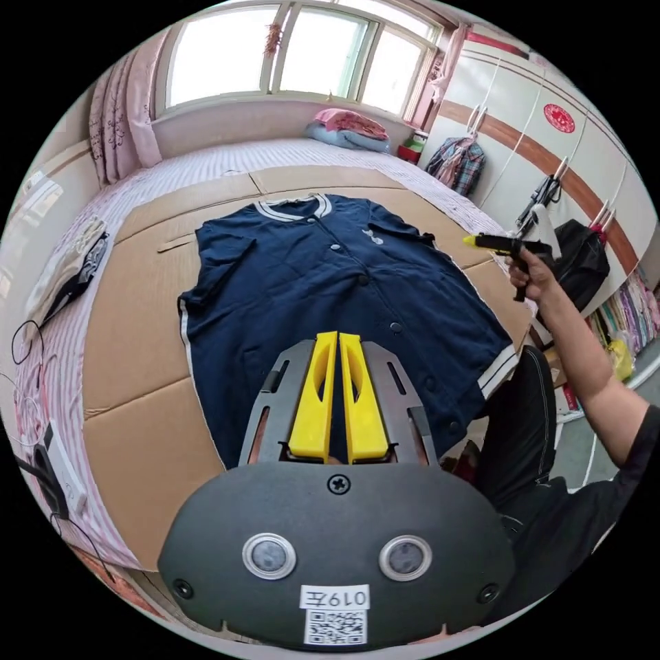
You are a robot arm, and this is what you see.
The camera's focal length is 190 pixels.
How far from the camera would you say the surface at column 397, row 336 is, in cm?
33 cm
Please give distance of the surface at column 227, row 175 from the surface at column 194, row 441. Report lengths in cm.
102 cm
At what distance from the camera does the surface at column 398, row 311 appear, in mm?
365 mm
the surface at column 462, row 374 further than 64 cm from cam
no
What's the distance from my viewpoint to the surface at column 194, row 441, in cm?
21 cm
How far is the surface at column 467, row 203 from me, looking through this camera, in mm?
1099 mm
